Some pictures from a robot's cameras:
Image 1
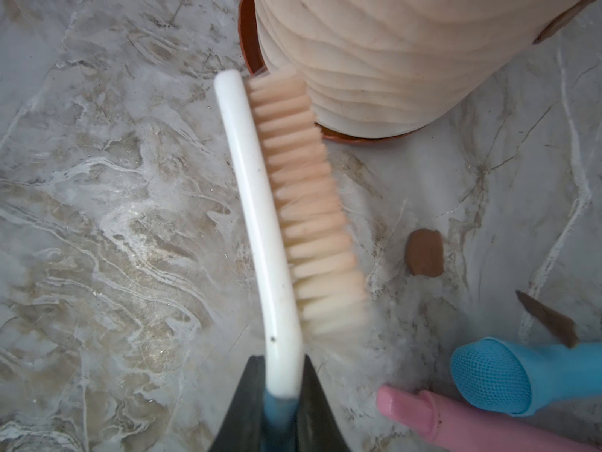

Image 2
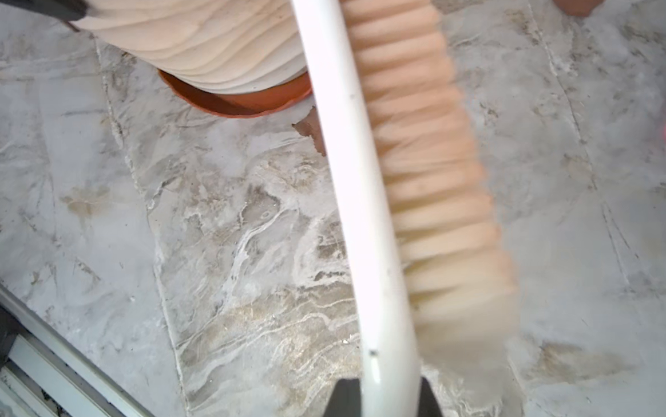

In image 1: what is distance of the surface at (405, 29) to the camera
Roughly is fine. It's about 0.12 metres away.
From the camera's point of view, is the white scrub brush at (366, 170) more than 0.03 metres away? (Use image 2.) yes
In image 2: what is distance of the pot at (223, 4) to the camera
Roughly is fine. Approximately 0.20 metres.
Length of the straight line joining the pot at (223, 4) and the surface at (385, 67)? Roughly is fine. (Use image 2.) 0.16 metres or so.
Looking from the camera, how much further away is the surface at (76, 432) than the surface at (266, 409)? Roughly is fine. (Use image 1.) 0.13 metres, approximately.
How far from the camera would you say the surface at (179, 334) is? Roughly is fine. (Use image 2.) 0.35 metres.
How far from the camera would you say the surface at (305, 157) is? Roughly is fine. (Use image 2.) Looks like 0.32 metres.
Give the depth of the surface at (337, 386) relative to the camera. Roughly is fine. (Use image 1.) About 0.22 metres.
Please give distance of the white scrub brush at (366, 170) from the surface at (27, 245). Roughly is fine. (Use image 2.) 0.46 metres or so.
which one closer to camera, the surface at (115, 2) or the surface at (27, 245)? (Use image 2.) The surface at (115, 2) is closest.
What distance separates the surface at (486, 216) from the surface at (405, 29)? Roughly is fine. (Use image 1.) Straight line: 0.20 metres.
